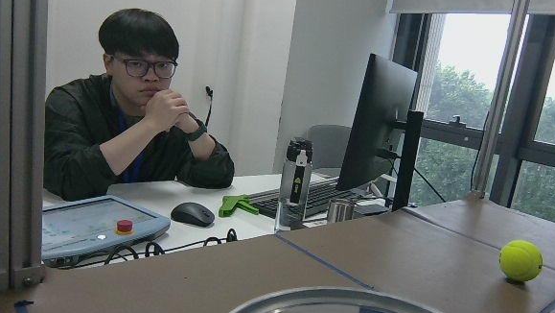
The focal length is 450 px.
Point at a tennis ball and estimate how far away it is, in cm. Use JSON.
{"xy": [520, 255], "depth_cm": 72.4}
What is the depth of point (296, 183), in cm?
103.7
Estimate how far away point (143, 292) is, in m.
0.532
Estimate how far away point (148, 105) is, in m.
1.151
